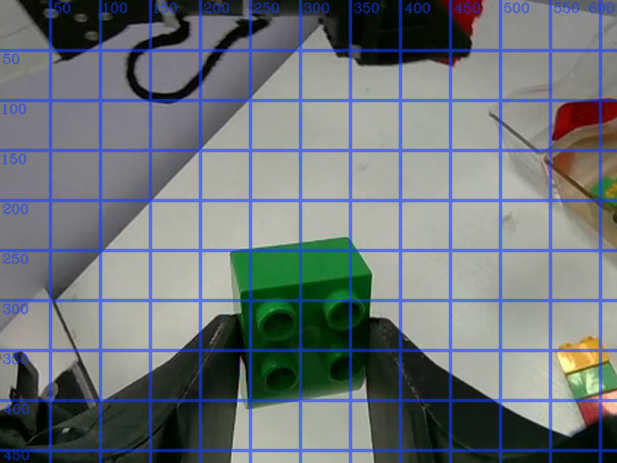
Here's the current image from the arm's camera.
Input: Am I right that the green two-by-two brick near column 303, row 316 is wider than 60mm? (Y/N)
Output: N
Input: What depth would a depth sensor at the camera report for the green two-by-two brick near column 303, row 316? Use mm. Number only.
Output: 135
